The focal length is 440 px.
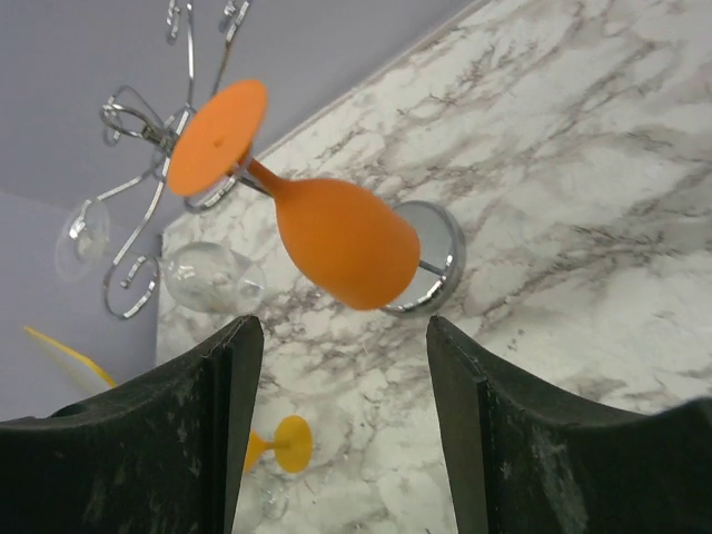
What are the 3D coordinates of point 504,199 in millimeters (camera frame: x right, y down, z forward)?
(164, -79, 491)

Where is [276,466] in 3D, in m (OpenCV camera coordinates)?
(-0.117, 0.276, 0.609)

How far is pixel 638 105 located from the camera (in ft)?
1.392

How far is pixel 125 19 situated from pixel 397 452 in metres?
0.635

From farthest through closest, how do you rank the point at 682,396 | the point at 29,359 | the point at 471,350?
the point at 29,359
the point at 682,396
the point at 471,350

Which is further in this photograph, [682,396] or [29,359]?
[29,359]

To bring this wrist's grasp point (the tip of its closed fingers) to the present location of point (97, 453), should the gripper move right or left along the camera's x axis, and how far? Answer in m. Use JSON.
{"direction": "left", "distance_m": 0.029}

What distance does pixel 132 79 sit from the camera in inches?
25.11

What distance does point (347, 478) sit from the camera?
0.532 m

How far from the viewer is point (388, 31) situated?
24.73 inches

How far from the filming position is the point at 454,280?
0.498 m

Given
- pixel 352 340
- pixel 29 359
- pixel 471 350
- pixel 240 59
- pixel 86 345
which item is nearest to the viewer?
pixel 471 350

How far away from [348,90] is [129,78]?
33.0cm

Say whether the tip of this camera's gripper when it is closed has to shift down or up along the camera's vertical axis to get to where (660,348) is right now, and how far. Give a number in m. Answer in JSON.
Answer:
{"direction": "down", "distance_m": 0.047}

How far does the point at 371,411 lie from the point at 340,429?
5.3 cm

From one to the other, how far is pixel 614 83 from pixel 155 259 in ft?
3.172

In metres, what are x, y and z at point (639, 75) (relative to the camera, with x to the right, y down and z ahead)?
(0.280, -0.195, 0.430)

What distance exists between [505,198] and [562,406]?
0.450 meters

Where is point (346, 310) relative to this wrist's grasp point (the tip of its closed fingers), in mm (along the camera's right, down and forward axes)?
(-12, 36, 447)

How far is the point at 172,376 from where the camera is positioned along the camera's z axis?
0.092 meters

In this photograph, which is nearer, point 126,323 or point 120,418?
point 120,418

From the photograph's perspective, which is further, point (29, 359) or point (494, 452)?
point (29, 359)

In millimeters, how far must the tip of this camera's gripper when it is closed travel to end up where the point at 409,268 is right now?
178

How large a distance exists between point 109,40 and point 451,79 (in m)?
0.461

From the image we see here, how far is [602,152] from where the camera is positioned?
43.5cm

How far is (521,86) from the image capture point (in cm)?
51.1

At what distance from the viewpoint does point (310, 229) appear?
0.278 m
